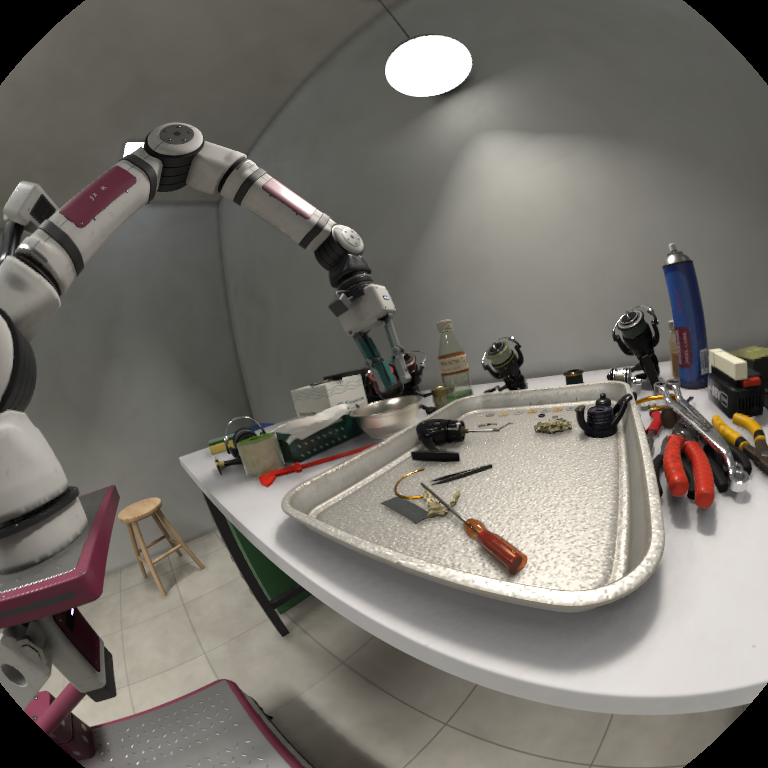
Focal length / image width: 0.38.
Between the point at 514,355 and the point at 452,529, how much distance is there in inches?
16.35

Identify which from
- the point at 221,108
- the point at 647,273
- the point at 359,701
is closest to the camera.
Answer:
the point at 647,273

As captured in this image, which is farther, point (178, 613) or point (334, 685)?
point (178, 613)

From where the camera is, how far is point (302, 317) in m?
1.321

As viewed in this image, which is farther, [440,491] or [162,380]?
[162,380]

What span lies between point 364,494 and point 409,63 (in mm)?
1024

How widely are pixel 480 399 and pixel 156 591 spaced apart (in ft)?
6.020

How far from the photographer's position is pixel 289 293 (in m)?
1.356

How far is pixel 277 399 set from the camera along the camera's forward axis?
1679 mm

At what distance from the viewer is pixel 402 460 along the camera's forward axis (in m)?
0.377

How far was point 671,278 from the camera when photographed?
10.42 inches

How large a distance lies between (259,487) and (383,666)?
77.6cm

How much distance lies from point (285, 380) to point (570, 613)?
5.259ft

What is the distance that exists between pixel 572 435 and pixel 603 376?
339 millimetres

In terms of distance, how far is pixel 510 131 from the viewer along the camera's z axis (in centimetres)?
53.9

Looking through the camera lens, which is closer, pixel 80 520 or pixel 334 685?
pixel 80 520

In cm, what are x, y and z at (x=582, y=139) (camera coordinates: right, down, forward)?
(49.6, -61.1, 42.8)

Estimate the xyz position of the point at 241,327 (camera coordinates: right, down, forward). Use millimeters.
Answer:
(-989, -392, 1848)

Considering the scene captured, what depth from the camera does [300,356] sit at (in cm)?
140.1

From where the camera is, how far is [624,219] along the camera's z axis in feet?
1.449

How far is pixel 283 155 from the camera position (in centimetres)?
118.0

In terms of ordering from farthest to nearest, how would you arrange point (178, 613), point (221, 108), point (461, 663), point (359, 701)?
1. point (221, 108)
2. point (178, 613)
3. point (359, 701)
4. point (461, 663)

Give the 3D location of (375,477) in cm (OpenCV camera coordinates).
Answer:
(-1.0, 11.2, 33.9)
